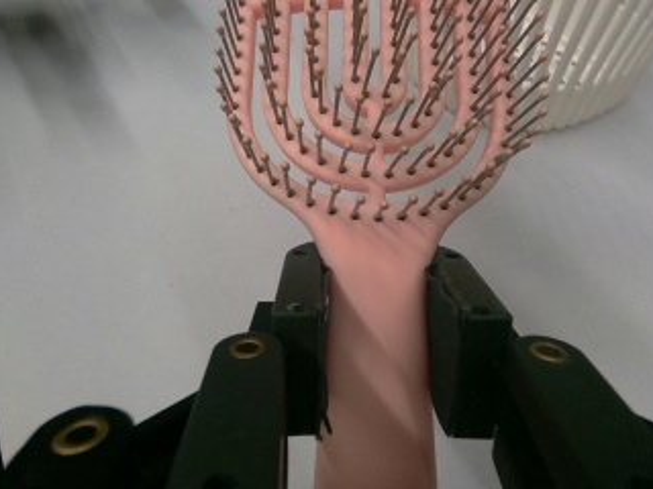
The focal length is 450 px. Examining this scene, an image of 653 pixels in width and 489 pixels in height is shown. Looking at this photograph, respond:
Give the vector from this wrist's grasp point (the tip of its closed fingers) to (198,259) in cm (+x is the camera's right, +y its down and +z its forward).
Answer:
(-7.0, 0.1, 9.9)

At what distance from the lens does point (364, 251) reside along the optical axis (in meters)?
0.089

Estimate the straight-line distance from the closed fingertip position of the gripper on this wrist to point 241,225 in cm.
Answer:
11.9

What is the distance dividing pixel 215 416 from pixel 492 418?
0.046 metres

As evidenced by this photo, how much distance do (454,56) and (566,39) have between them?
0.430 feet

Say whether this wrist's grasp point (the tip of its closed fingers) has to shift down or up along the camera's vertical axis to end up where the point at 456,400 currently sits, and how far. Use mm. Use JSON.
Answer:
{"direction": "down", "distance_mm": 19}

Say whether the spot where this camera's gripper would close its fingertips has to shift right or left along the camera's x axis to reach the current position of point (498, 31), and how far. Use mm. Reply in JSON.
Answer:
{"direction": "right", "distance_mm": 24}

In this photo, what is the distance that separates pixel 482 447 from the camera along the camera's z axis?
16.0cm

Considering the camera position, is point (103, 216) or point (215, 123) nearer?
point (103, 216)

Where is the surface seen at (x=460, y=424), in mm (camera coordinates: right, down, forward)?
(22, 30, 74)

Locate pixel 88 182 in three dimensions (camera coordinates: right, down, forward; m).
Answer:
(-0.132, -0.034, 0.245)

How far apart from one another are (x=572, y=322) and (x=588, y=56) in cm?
11.3

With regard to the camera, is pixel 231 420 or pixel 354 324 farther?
pixel 354 324

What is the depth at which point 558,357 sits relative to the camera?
0.067 meters

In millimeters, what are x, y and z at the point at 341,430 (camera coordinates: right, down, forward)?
(3, 34, 81)

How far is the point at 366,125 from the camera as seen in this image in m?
0.087

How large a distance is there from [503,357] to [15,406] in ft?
0.660

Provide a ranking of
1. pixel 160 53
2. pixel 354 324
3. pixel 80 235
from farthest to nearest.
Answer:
pixel 160 53
pixel 80 235
pixel 354 324

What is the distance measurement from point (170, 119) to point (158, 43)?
0.079 metres

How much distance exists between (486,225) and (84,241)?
0.198m

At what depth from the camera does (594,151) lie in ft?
0.727

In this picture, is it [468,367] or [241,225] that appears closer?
[468,367]

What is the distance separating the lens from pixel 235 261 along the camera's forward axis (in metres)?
0.209

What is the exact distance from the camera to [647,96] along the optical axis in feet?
0.776

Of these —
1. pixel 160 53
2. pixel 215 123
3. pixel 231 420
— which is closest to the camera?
pixel 231 420

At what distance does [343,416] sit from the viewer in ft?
0.268

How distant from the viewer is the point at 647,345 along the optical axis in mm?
172
